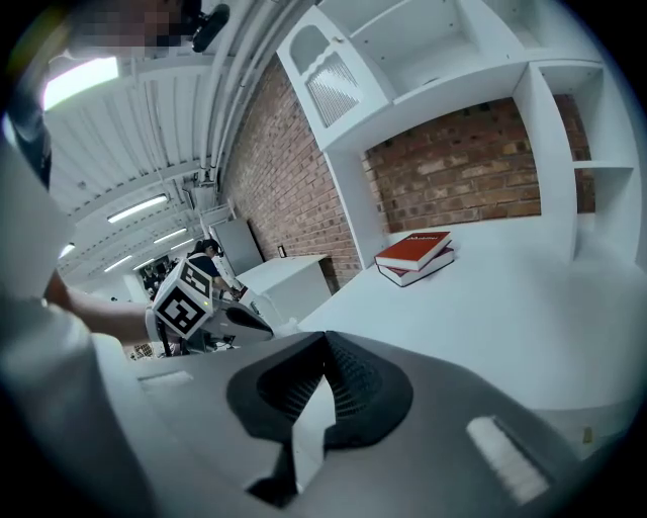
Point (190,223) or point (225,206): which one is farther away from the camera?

point (190,223)

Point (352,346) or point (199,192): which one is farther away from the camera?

point (199,192)

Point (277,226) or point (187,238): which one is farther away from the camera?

point (187,238)

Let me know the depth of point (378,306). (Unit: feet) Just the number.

1.3

